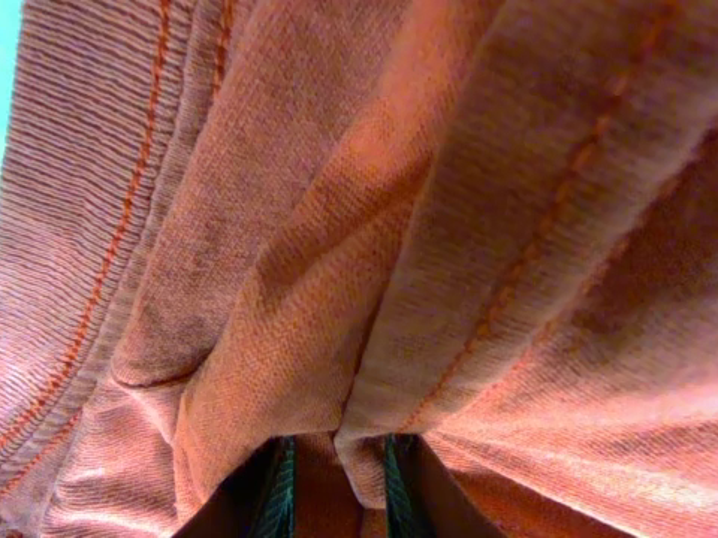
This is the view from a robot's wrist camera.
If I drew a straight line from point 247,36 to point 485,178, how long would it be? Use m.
0.039 m
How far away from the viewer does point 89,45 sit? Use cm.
6.4 cm
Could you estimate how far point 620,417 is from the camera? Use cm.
8.8 cm
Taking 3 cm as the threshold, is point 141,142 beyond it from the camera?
Yes
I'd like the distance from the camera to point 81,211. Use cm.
7.7 cm
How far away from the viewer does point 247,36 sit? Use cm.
6.6 cm
